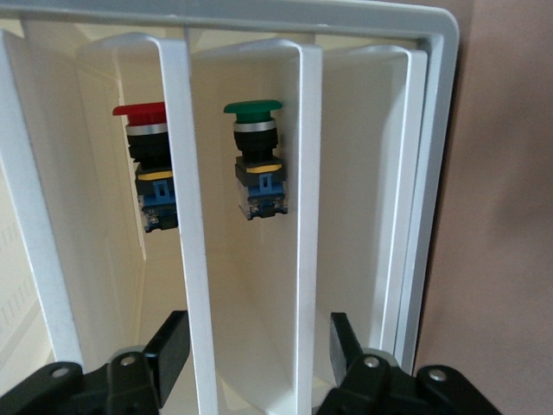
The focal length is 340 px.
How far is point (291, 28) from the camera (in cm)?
15.9
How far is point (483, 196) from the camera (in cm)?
18.4
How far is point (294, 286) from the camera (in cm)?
22.2
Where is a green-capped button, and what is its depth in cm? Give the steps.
Position in the image: (251, 111)
Opposite edges: (252, 100), (254, 122)
Size in pixels = √((254 - 252)² + (122 - 100)²) = 22 px
Physical size ≈ 1.3 cm
Depth = focal length · physical size / size in pixels = 340 · 1.3 / 22 = 20.1 cm
